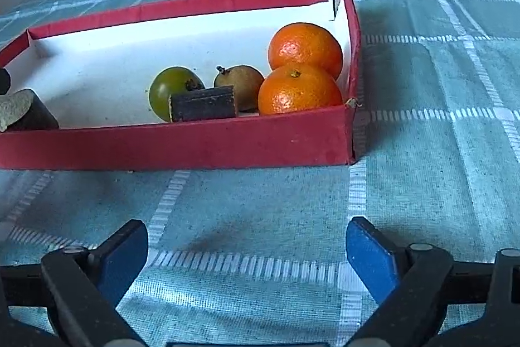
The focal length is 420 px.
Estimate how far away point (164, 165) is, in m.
0.217
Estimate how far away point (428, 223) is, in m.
0.161
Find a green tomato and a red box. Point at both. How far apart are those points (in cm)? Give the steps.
Green tomato: at (175, 79), depth ≈ 23.5 cm
Red box: at (92, 68), depth ≈ 34.3 cm
Gap in the image plane ≈ 9.7 cm
Depth gap = 34.3 − 23.5 = 10.8 cm
Total distance = √(gap in the image plane² + depth gap²) = √(9.7² + 10.8²) = 14.5 cm
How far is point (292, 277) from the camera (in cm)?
15.1
